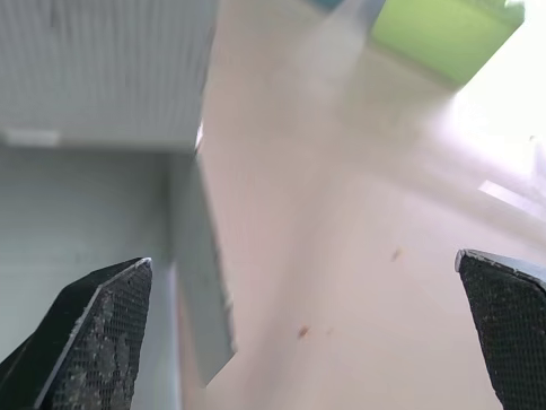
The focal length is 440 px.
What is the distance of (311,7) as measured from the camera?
1.086 ft

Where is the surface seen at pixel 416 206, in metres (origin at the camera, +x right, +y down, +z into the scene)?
(0.083, 0.001, 0.256)

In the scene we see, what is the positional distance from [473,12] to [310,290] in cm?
21.3

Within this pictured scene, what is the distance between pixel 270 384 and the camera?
17.7 cm

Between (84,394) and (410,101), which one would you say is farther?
(410,101)

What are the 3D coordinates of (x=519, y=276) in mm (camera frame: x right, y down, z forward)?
(44, 13, 78)

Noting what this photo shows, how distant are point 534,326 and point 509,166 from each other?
0.254 meters

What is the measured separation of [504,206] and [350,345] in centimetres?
14.8

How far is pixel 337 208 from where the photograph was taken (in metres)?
0.239

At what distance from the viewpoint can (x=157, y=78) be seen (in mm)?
101

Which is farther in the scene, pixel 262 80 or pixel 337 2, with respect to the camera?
pixel 337 2

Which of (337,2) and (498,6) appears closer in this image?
(498,6)

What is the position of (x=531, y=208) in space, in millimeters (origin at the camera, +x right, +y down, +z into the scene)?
(164, 2, 279)

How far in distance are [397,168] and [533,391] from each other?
206mm

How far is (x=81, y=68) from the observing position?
9.6 centimetres

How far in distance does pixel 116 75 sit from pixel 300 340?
0.136m

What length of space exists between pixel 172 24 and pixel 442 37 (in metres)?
0.266

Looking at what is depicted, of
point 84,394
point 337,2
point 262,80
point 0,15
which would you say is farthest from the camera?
point 337,2

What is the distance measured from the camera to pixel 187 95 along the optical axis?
0.106 meters

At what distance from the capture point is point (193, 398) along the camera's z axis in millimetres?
166

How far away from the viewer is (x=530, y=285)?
7.4 cm

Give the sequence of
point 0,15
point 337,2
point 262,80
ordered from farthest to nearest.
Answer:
point 337,2 → point 262,80 → point 0,15

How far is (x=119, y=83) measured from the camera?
10.0 centimetres
